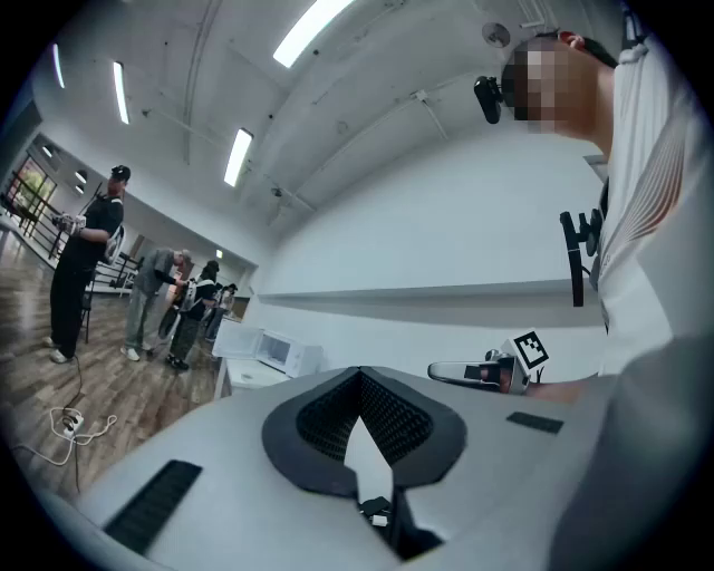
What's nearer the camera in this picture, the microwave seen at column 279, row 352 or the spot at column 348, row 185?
The nearer one is the microwave seen at column 279, row 352.
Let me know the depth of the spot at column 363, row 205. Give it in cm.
About 170.0 centimetres.
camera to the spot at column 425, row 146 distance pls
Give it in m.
Around 1.438 metres.
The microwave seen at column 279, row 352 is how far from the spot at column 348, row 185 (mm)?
Looks like 2311 millimetres.
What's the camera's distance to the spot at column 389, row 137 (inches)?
Depth: 58.9 inches.
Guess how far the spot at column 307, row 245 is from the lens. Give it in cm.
Its depth is about 229.5 centimetres.
